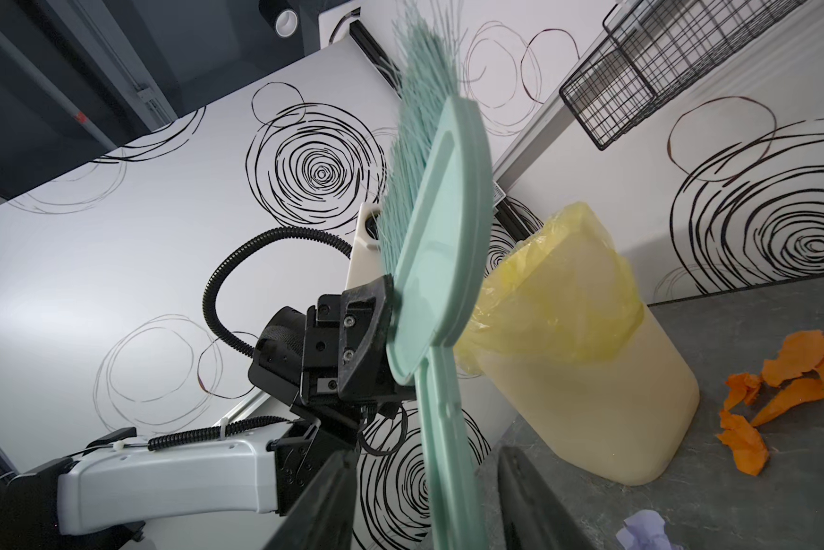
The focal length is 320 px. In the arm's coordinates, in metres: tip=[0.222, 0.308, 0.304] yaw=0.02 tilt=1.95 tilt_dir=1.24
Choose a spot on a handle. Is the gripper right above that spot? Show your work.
Handle: pixel (448, 417)
Spot straight below the gripper: (422, 465)
Error right in the image ~ 0.015 m
Error up in the image ~ -0.005 m, after correcting for the viewing angle (in raw pixels, the point is above the landing spot)
Image right, in the arm's axes = (cos(yaw), sin(yaw)) = (cos(0.02), sin(0.02)) = (1.000, 0.020)
Image up, in the arm's axes = (-sin(yaw), cos(yaw)) = (-0.020, 1.000)
Move = error right * image right + error up * image up = 0.015 * (1.000, 0.020) + (-0.005) * (-0.020, 1.000) = (0.015, -0.005) m
Goal = tip + move = (0.222, 0.308) + (0.015, -0.005) = (0.237, 0.303) m
Distance to move = sqrt(0.015**2 + (-0.005)**2) = 0.016 m
Lined up (within 0.02 m)? 0.016 < 0.02, so yes
